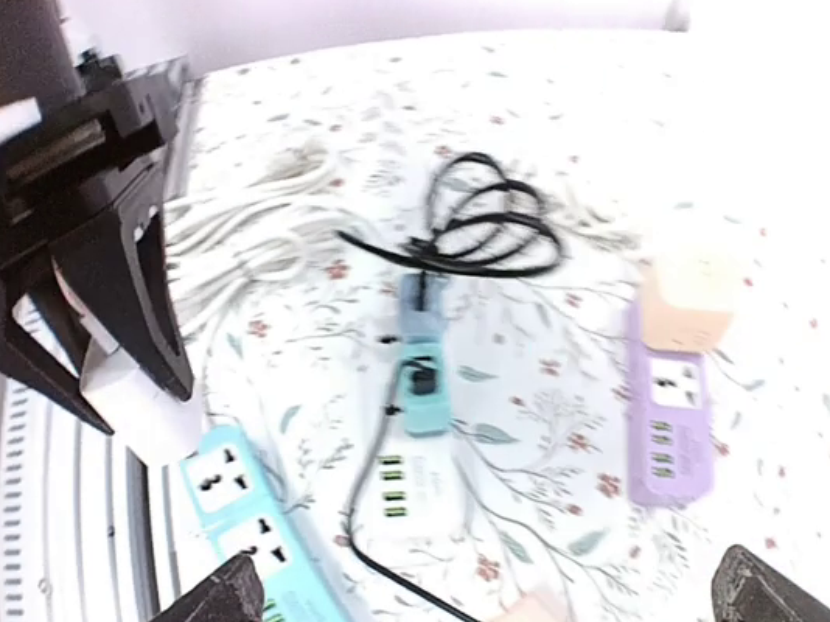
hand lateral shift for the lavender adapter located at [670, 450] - 5 in right
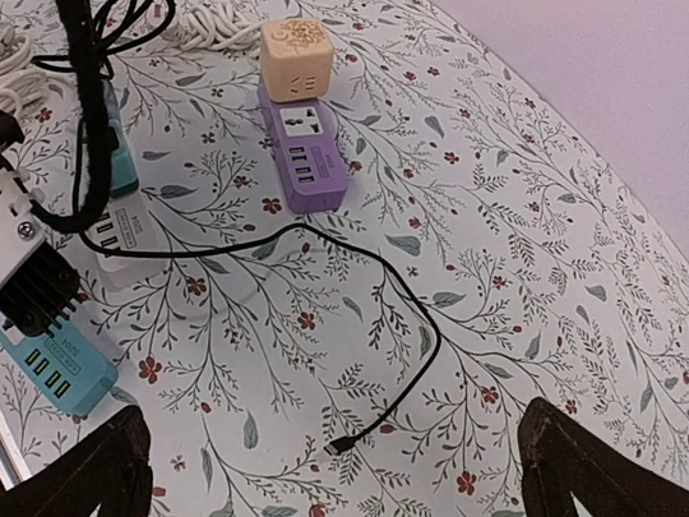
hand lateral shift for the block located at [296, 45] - 1 in left
